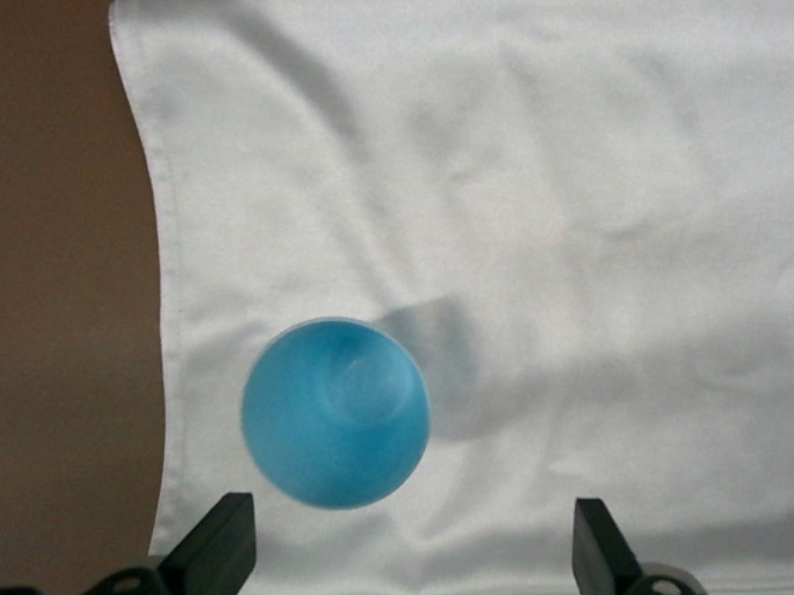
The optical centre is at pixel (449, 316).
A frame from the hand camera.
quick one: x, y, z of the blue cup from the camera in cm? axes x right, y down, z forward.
(-5.9, 4.4, 28.1)
